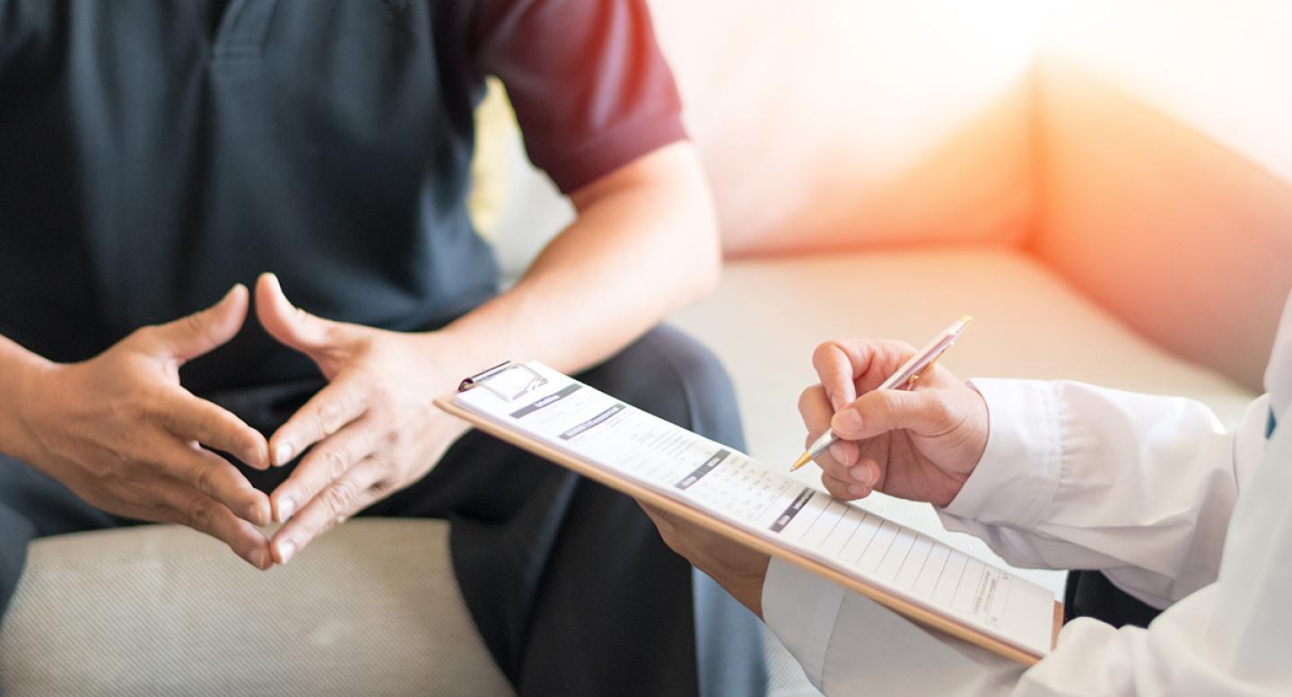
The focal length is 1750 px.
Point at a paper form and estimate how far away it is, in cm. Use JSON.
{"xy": [768, 502], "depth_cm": 78.6}
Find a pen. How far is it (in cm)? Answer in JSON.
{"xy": [897, 381], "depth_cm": 84.6}
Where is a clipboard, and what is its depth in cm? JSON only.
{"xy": [579, 465], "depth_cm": 75.5}
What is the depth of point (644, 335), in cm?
108.3
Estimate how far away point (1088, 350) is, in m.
1.256
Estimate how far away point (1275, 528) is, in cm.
69.9
